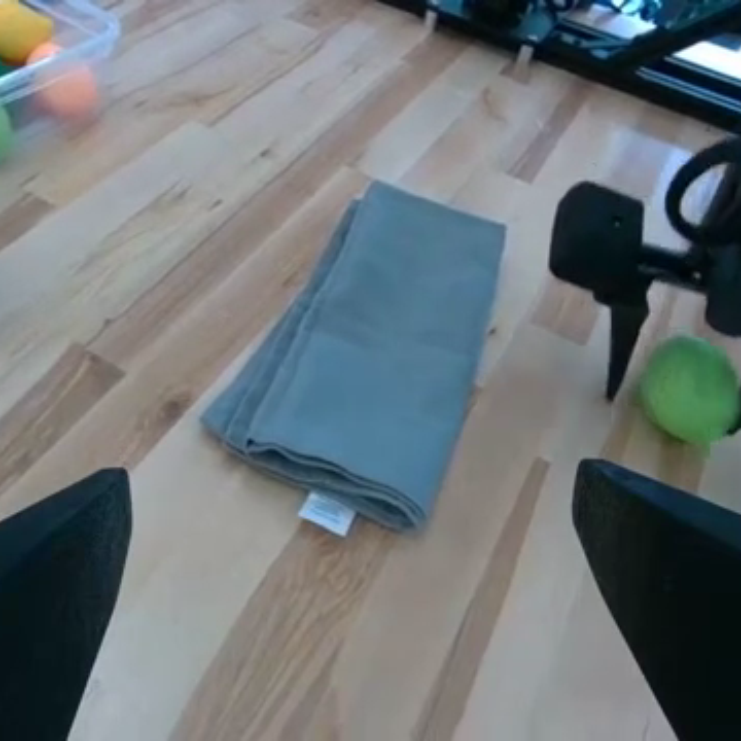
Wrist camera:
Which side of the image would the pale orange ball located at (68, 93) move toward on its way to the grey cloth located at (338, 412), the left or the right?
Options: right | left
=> right
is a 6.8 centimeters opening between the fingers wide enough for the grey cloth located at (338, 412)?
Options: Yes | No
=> No
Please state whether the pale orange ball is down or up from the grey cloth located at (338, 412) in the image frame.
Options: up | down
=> up
